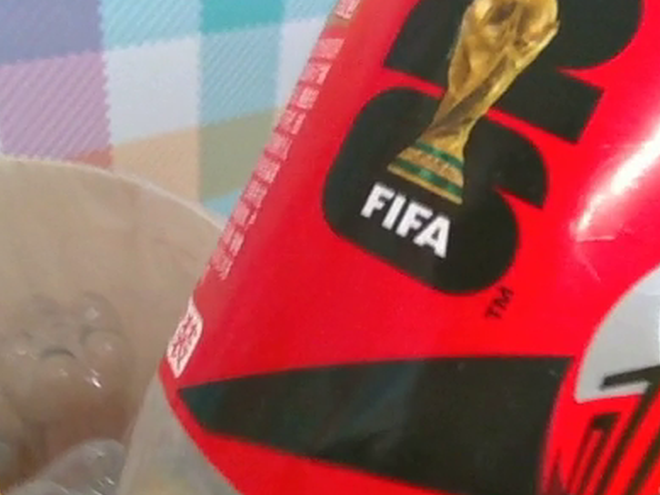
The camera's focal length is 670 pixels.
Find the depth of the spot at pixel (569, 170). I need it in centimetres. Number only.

6.3

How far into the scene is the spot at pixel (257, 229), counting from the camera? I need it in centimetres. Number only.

8.1

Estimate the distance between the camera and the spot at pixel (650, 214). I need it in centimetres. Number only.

6.3

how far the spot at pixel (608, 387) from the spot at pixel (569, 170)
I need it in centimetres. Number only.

2.2

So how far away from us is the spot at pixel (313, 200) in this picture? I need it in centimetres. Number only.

7.4

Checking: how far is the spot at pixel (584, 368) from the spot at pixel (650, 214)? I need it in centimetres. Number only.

1.6

